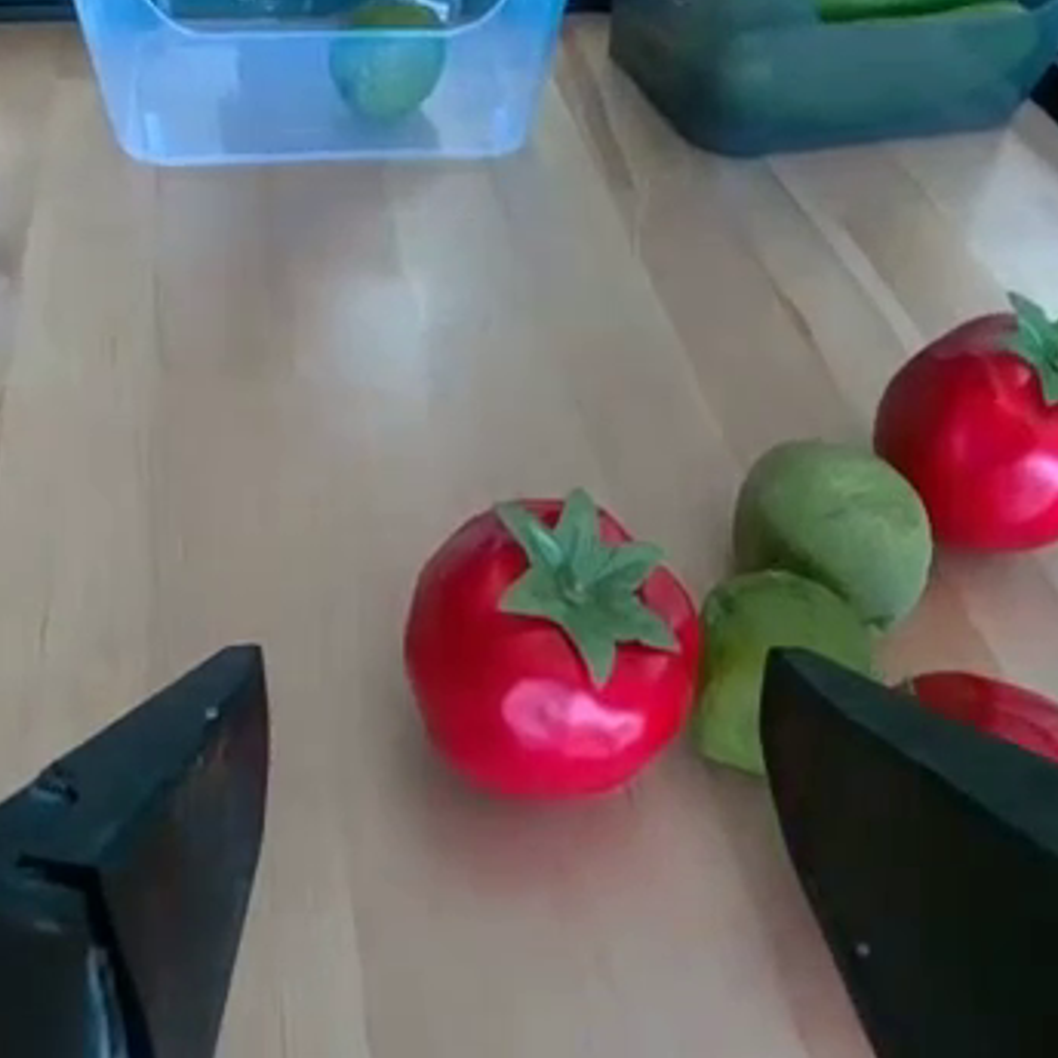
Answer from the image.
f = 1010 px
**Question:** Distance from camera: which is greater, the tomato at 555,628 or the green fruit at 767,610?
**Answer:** The green fruit

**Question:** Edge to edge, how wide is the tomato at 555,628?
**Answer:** 6.5 centimeters

